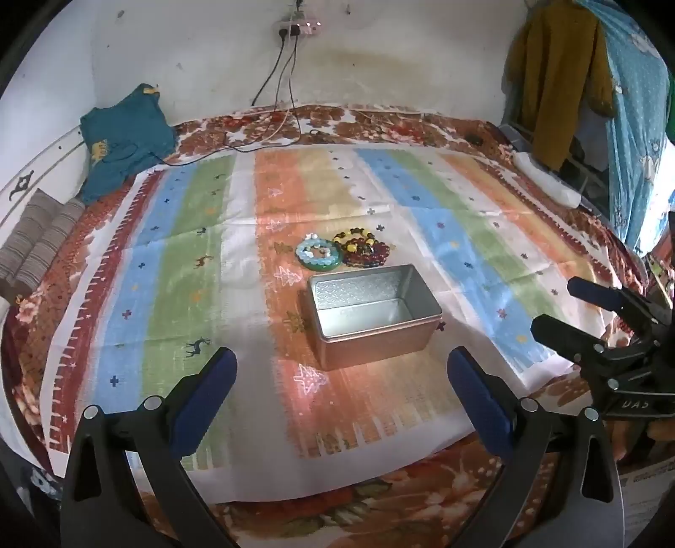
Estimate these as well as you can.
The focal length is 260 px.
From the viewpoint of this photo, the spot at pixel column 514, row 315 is 36.6 centimeters away.
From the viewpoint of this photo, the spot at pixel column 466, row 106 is 103.6 centimeters away.
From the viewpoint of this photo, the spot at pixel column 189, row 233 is 42.9 centimeters away.
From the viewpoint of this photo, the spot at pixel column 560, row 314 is 37.2 centimeters away.
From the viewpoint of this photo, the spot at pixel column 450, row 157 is 85.5 centimeters away.
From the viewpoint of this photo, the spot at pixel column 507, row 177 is 83.9 centimeters away.
